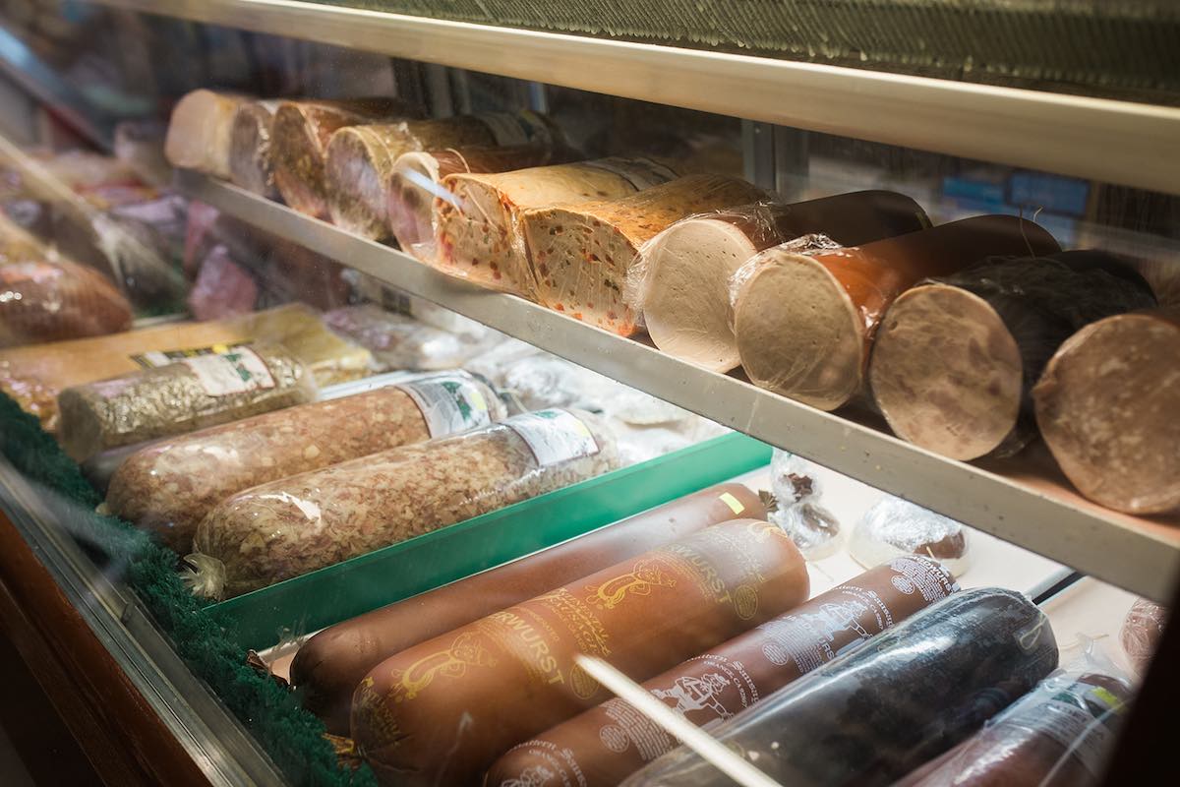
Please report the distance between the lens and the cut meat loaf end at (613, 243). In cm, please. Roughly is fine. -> It's roughly 115 cm from the lens.
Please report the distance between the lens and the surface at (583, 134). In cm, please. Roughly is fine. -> It's roughly 146 cm from the lens.
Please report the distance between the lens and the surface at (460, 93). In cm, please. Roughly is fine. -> It's roughly 149 cm from the lens.
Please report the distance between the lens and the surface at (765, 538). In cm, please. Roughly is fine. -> It's roughly 126 cm from the lens.
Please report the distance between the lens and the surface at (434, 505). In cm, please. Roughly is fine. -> It's roughly 137 cm from the lens.
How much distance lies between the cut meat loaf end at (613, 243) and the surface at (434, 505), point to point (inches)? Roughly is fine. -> It's about 14 in.
